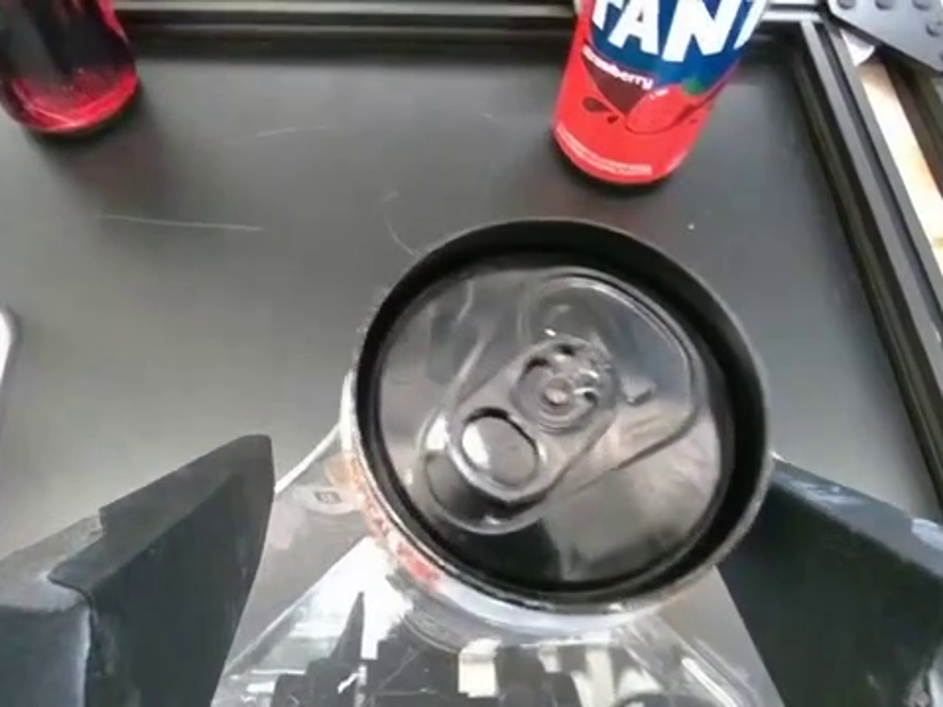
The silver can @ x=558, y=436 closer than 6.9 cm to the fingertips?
Yes.
